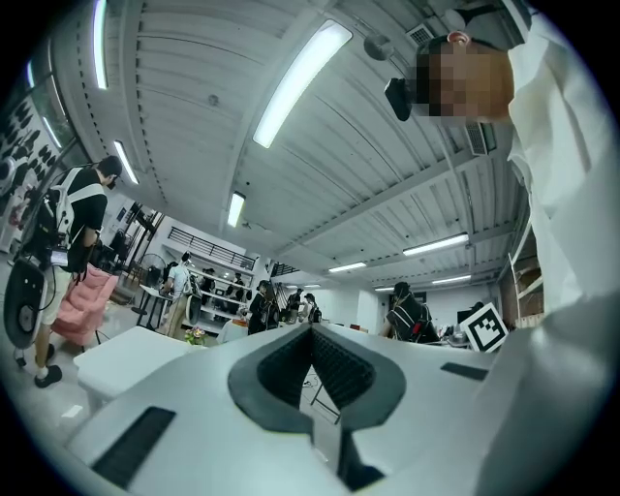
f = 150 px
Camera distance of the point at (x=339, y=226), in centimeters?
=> 268.9 cm
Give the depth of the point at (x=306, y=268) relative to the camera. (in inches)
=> 214.7 in
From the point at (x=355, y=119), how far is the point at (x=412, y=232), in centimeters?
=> 238.5 cm
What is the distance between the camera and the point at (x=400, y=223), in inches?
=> 98.2 in
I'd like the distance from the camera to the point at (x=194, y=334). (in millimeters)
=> 577 mm
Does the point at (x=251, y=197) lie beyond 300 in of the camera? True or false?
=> False
